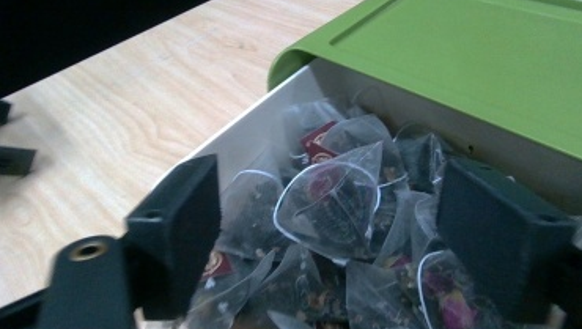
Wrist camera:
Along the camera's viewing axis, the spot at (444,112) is 16.6 cm out.
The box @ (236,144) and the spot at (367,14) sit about 9.5 cm from each other.
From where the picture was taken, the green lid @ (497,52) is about 15.1 cm away.
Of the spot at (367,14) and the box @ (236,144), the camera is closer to the box @ (236,144).
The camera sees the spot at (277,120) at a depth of 16.5 cm.
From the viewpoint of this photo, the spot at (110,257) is 6.1 cm away.
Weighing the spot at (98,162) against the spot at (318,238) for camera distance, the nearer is the spot at (318,238).
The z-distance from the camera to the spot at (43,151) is 31.4 cm.
